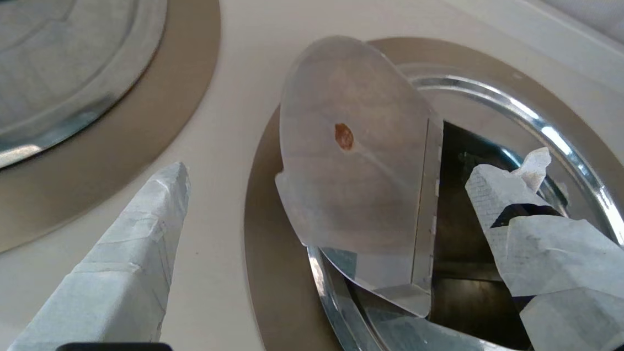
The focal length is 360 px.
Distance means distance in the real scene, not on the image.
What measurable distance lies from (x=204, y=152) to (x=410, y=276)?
12.7 centimetres

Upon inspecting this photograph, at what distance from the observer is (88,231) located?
158 mm

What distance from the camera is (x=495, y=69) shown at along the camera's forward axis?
276 mm

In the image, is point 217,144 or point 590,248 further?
point 217,144

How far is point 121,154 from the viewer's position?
0.18 m

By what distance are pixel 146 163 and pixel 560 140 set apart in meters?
0.28

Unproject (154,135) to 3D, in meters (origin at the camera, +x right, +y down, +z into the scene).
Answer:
(-0.084, -0.021, 0.188)

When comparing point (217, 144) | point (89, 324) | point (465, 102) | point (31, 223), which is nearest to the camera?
point (89, 324)

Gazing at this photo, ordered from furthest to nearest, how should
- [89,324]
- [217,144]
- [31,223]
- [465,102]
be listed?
[465,102]
[217,144]
[31,223]
[89,324]

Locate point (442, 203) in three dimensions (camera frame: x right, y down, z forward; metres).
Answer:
(0.081, 0.018, 0.222)

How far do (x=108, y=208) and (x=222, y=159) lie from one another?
61 millimetres

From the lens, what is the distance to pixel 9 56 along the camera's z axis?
179 millimetres

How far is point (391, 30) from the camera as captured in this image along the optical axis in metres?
0.27

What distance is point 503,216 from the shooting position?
98mm

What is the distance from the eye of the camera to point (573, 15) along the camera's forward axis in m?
0.32

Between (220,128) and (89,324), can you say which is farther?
(220,128)

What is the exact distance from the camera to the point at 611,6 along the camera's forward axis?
0.30 m

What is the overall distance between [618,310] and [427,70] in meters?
0.21

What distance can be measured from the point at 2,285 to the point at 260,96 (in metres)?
0.15

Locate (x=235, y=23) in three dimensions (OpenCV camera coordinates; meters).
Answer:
(-0.050, -0.099, 0.233)

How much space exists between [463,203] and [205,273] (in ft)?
0.52

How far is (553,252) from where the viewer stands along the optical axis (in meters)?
0.08

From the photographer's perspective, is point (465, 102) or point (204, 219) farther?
point (465, 102)
